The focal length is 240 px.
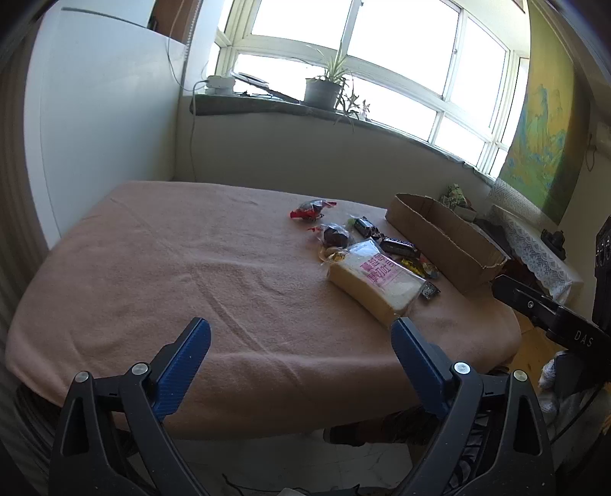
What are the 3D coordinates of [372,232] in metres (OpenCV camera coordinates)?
(0.128, -0.036, 0.407)

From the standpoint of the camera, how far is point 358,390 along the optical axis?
0.612 ft

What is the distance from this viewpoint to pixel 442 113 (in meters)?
1.388

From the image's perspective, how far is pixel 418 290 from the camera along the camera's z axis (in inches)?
10.27

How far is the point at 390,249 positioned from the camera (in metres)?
0.382

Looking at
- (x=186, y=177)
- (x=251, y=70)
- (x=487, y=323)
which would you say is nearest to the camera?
(x=487, y=323)

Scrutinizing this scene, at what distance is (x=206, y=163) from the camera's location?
0.783 m

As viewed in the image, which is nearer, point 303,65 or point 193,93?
point 193,93

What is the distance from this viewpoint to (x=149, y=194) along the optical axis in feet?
1.269

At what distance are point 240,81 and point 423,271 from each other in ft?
4.463

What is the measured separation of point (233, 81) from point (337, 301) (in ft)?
2.903

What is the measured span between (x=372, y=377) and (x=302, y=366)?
0.224 ft

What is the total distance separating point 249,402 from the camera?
0.162 meters

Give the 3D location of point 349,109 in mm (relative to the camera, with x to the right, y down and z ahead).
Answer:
(149, -445, 620)

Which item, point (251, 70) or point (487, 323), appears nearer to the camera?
point (487, 323)

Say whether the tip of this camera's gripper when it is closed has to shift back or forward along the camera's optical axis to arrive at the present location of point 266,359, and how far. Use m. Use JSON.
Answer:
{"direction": "forward", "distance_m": 0.060}

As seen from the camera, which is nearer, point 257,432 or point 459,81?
point 257,432

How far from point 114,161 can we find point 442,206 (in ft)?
2.618

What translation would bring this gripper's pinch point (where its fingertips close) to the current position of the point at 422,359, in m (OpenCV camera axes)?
(0.046, 0.006, -0.057)

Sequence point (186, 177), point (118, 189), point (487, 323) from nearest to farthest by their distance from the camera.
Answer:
point (487, 323) < point (118, 189) < point (186, 177)

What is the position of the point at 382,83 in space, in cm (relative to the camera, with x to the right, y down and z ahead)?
(56.9, -118.1, 125.1)

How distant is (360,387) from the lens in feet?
0.615

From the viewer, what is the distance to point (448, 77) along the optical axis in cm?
120.0

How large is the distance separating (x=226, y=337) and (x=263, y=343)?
0.036 m

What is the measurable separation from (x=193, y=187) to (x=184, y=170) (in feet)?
1.484

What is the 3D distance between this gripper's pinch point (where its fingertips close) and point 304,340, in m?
0.103

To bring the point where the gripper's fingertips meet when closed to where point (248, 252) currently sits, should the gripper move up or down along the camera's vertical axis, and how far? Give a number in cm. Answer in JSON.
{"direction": "up", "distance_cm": 3.6}
